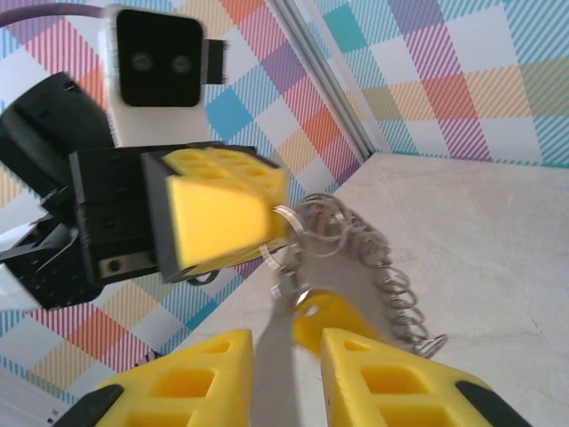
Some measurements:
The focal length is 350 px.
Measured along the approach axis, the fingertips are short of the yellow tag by 1.0 in.
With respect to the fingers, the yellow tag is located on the right.
